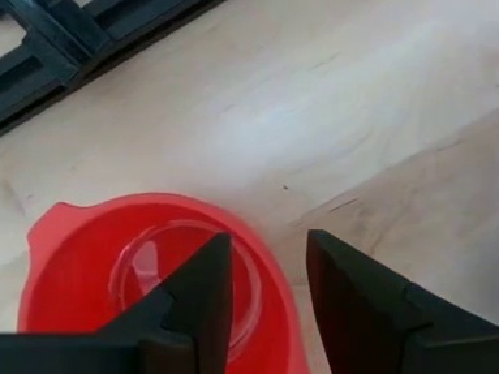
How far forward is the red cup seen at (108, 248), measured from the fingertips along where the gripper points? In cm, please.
3.9 cm

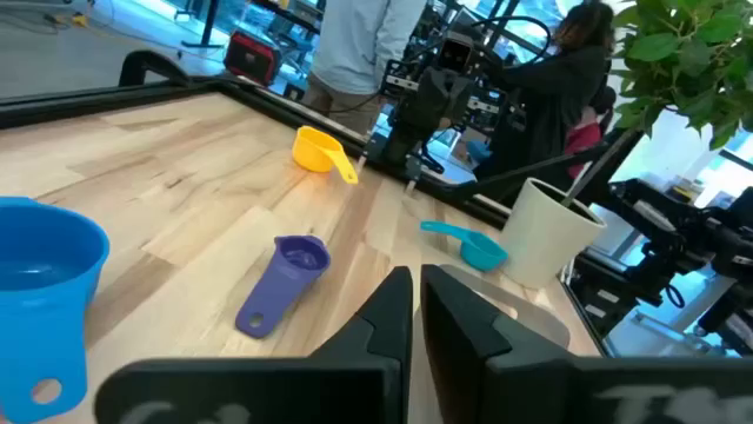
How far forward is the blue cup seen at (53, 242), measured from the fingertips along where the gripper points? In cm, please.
13.2 cm

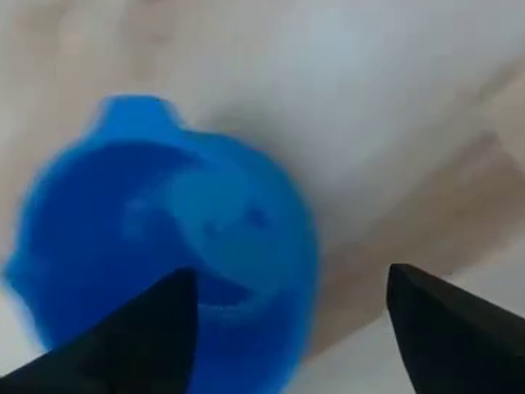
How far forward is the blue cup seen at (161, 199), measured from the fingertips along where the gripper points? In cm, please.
5.1 cm

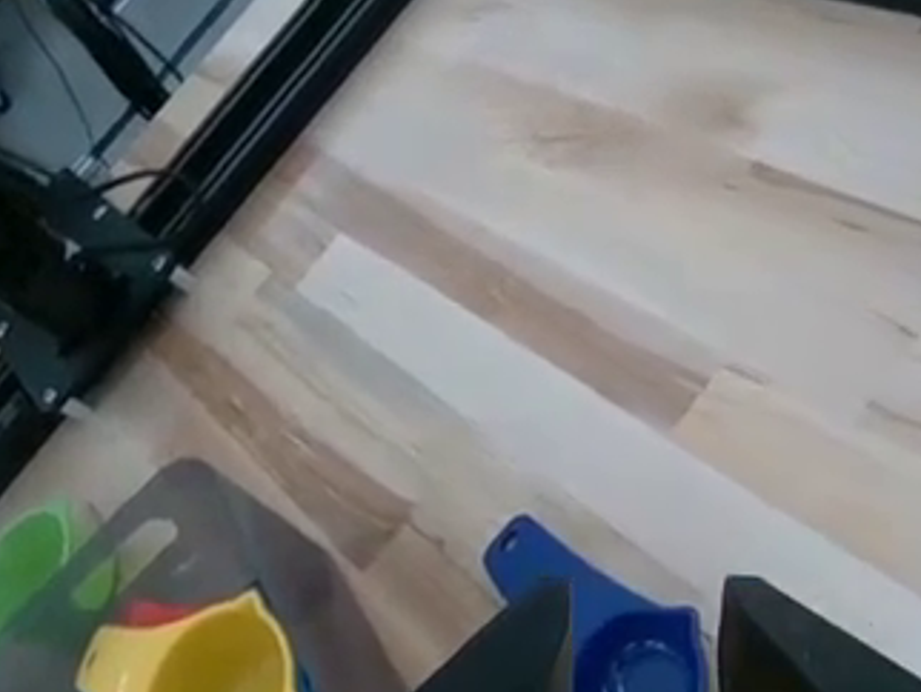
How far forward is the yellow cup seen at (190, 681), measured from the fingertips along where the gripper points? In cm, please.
22.6 cm

